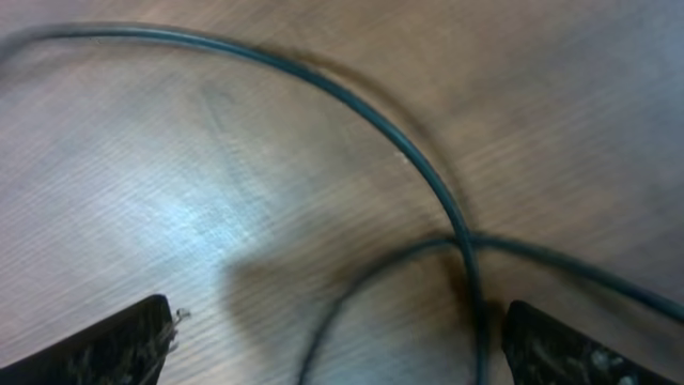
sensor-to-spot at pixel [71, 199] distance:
125 mm
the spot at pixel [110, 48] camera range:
120 mm
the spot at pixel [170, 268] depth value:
119 mm
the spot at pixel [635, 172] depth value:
94 mm
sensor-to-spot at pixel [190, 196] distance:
117 mm
